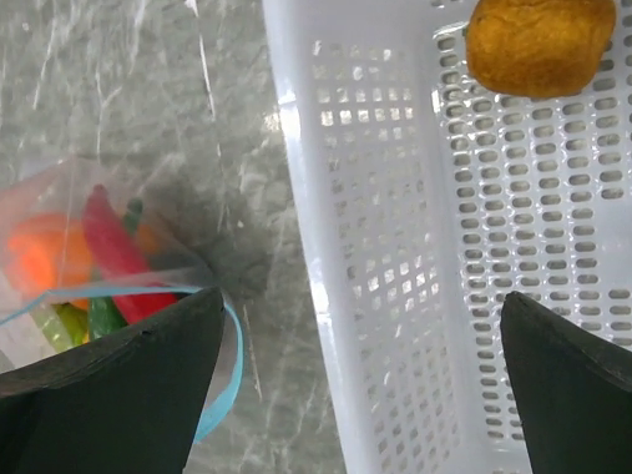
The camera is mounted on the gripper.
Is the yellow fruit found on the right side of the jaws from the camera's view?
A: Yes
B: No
A
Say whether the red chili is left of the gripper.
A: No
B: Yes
B
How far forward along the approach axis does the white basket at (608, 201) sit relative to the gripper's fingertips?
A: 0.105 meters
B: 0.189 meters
A
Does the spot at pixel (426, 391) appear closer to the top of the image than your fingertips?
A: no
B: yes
A
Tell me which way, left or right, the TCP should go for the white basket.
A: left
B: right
B
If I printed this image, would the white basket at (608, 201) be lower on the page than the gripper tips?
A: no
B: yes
A
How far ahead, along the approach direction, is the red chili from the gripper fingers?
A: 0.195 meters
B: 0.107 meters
B
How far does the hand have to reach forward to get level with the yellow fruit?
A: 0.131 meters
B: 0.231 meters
A
